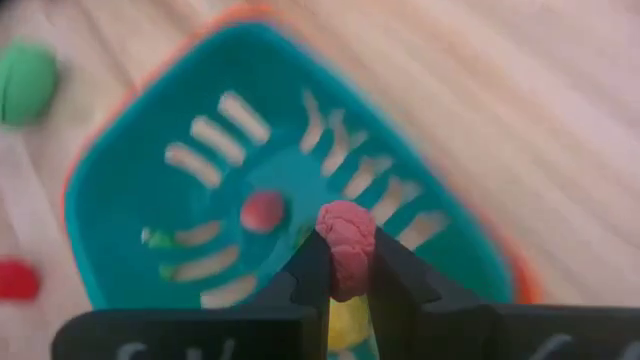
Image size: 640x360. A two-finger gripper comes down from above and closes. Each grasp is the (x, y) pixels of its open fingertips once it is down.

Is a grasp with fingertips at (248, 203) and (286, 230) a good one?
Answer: No

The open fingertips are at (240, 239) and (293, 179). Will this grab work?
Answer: Yes

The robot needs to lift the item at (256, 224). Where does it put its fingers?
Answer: [[238, 223], [298, 196]]

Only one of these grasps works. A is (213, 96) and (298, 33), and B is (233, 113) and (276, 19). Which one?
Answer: B

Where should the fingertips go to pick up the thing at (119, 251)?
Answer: [[354, 157], [420, 139]]

